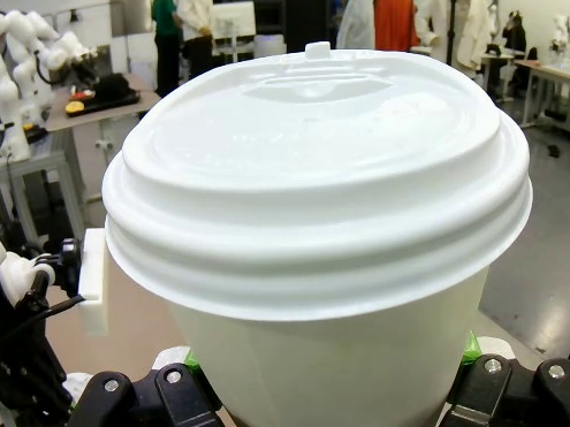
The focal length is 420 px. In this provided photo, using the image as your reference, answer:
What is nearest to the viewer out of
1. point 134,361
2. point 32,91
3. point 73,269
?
point 73,269

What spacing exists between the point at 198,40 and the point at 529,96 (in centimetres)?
392.4

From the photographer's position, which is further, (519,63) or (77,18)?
(77,18)

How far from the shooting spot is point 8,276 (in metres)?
0.194

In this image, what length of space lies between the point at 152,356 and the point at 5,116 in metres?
1.720

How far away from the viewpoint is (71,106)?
1.880 m

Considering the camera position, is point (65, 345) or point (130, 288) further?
point (130, 288)

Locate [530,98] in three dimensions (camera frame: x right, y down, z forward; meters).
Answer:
(3.055, -1.439, 4.487)

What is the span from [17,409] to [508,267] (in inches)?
95.97

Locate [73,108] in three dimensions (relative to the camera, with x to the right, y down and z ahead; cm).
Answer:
(-105.1, -50.4, 184.5)

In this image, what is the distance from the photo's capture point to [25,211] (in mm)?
1906

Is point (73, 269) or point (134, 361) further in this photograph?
point (134, 361)

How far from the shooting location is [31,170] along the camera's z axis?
180.1cm

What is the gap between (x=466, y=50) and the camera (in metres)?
2.773

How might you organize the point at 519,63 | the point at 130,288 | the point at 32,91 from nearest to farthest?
the point at 130,288 < the point at 32,91 < the point at 519,63

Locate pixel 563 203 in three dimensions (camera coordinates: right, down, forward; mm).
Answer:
(2178, -68, 2785)

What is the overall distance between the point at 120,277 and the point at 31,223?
1543 millimetres

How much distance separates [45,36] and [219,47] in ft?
10.560

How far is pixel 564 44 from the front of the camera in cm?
378.9

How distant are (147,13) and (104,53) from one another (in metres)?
0.865

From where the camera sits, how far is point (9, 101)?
164.1cm

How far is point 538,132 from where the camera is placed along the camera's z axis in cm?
428.5

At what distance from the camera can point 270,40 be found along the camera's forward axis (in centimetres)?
463.1
